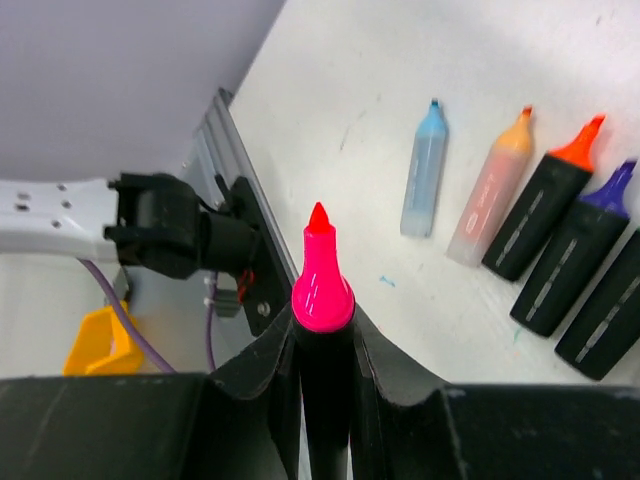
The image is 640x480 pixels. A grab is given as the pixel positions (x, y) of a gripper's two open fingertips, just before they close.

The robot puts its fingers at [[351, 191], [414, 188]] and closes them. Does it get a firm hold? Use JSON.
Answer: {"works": false, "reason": "finger_hits_object"}

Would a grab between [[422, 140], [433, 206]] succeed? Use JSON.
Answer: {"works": false, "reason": "too_narrow"}

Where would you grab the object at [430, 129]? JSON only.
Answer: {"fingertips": [[404, 170], [454, 167]]}

